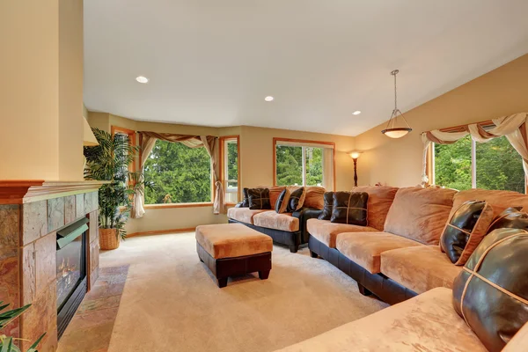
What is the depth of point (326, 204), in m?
3.223
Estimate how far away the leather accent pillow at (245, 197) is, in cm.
471.9
